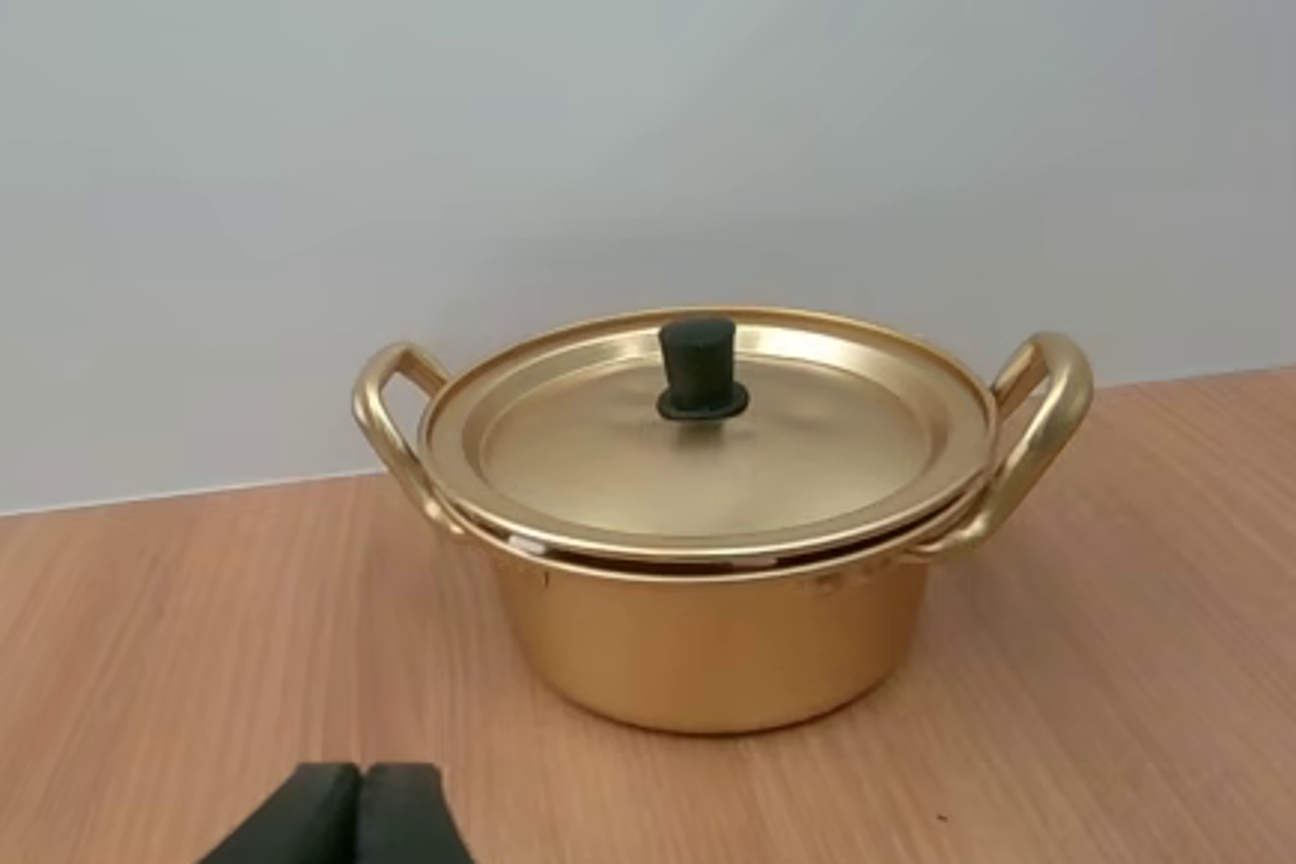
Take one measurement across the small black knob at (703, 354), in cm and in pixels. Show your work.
Real size ≈ 3.0 cm
Opposite edges: (703, 317), (703, 421)
Apparent size = 421 - 317 = 104 px
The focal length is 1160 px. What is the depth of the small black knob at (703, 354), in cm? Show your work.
Distance from the camera = focal length × real size / apparent size = 1160 × 3.0 / 104 = 33.5 cm
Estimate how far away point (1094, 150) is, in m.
0.444
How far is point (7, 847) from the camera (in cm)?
32.5
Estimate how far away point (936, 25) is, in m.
0.420
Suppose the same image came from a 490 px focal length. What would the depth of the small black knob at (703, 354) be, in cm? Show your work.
Distance from the camera = focal length × real size / apparent size = 490 × 3.0 / 104 = 14.1 cm
